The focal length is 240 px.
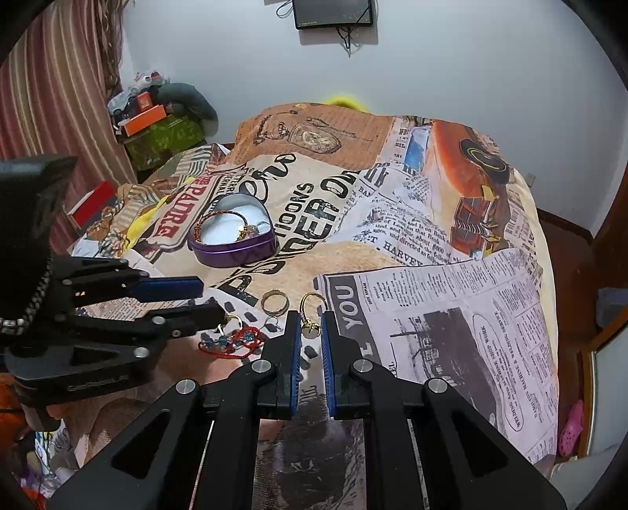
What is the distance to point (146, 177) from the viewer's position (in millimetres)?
1485

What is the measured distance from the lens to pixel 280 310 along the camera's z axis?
0.188m

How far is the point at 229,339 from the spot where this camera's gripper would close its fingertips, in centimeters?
7.3

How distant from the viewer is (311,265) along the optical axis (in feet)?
0.725

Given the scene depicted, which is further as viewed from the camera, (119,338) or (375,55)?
(375,55)

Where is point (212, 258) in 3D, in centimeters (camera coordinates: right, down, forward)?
(-10.3, -0.1, 25.6)

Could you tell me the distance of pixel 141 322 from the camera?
0.107 metres

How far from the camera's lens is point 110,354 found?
0.077 meters

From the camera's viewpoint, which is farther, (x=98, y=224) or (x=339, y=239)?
(x=98, y=224)

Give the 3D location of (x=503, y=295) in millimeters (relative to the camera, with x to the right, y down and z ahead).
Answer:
(235, 43, 215)

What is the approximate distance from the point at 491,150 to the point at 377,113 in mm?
858

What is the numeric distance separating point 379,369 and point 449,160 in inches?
23.04

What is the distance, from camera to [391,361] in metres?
0.156

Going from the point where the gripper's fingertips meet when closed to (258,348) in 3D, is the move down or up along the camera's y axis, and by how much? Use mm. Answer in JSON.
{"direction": "down", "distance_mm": 27}

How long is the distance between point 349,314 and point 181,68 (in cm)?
195.7

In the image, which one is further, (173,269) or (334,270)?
(173,269)

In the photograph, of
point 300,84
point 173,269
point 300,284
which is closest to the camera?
point 300,284

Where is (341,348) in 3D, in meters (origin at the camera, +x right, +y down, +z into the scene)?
(0.014, 0.035, 0.091)

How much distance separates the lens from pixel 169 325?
117 mm

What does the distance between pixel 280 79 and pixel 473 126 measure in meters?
1.132

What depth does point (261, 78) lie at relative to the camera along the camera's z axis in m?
1.156

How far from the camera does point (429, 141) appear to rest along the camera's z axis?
1.731 feet

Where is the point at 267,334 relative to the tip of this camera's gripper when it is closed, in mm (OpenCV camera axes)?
(-30, 19, 43)

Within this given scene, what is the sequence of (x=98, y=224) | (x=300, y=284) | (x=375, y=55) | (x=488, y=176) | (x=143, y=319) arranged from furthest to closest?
(x=375, y=55) > (x=98, y=224) > (x=488, y=176) > (x=300, y=284) > (x=143, y=319)

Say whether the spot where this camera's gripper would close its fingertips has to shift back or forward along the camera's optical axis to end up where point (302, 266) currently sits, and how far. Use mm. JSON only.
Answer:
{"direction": "forward", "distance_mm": 90}

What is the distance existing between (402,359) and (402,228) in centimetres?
15.8

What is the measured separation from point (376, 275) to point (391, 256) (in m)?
0.030
